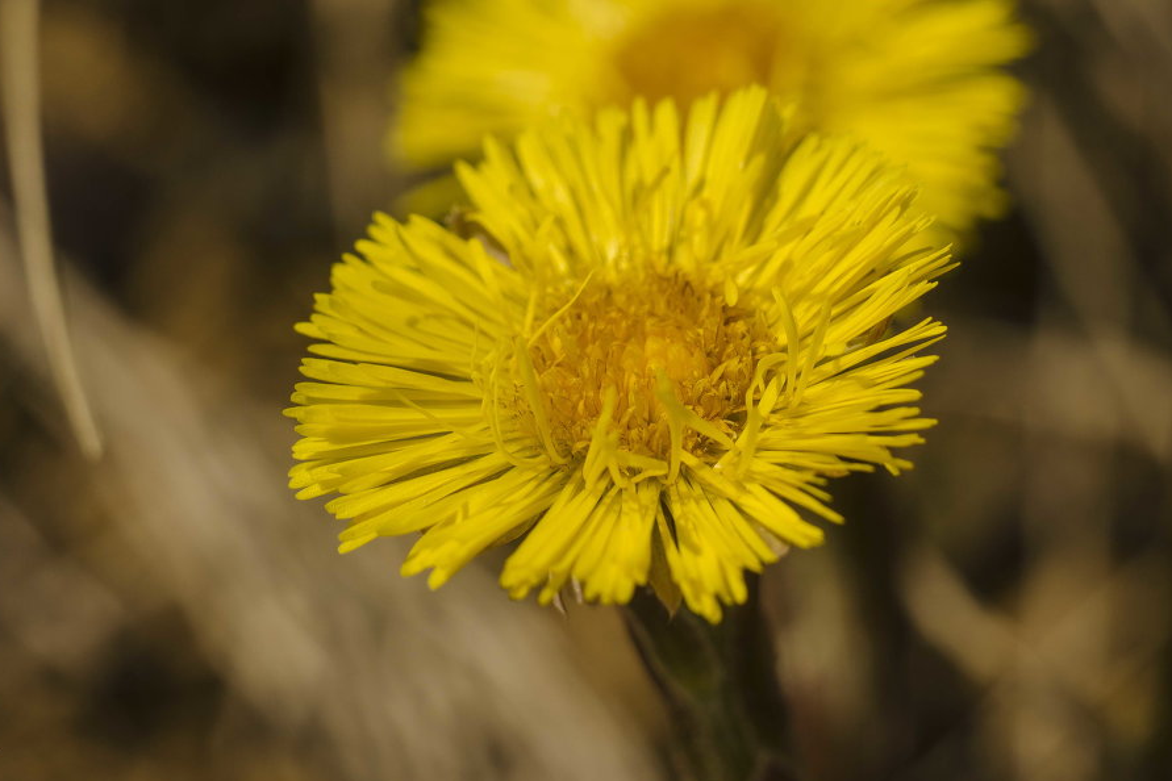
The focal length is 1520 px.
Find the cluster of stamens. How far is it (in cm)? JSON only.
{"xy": [639, 363], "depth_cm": 6.0}
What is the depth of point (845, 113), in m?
0.081
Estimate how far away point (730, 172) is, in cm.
6.2
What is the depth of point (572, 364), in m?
0.062
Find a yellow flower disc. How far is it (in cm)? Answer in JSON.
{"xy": [624, 354], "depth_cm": 6.1}
